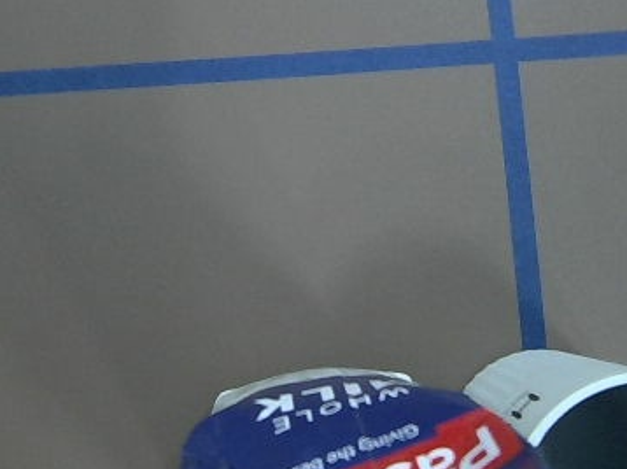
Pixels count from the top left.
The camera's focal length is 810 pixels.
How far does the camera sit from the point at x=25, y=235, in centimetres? 32.7 cm
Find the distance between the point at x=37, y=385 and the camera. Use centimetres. 32.2 cm
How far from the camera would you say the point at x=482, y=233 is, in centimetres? 33.1 cm
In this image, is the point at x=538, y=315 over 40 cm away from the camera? No
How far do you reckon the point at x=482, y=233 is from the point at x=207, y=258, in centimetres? 11.1 cm
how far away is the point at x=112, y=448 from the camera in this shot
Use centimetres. 32.0 cm
